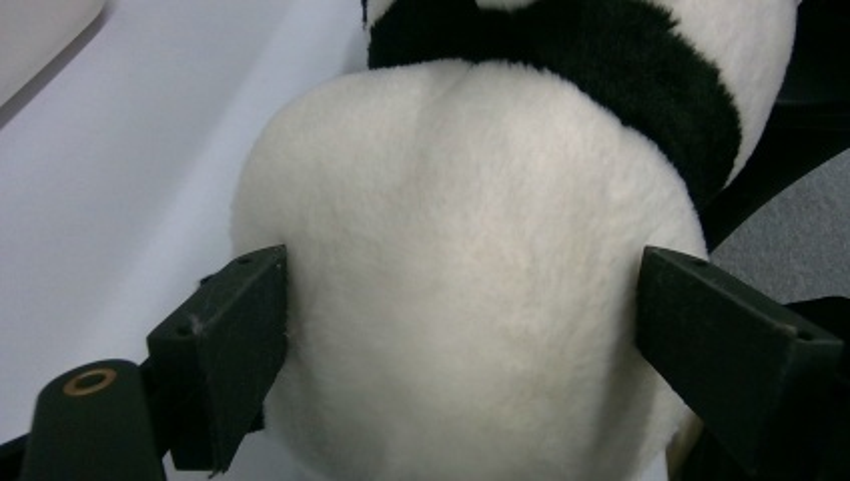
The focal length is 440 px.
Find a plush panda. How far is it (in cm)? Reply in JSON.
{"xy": [468, 183], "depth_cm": 9.1}
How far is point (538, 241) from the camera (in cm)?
8.2
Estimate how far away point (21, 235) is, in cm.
17.3
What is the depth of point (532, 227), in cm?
8.2
